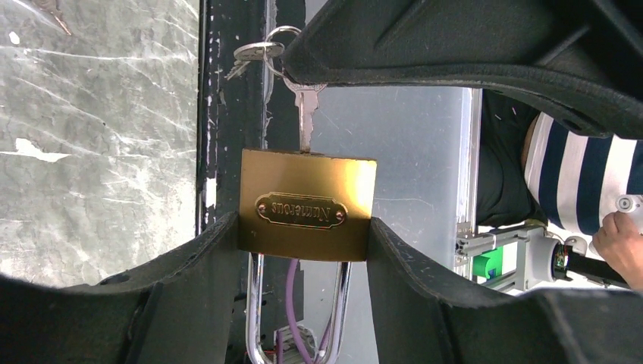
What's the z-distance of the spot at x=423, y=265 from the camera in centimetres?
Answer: 9
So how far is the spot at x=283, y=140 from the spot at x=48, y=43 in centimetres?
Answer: 22
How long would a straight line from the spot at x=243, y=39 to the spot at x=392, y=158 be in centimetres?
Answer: 28
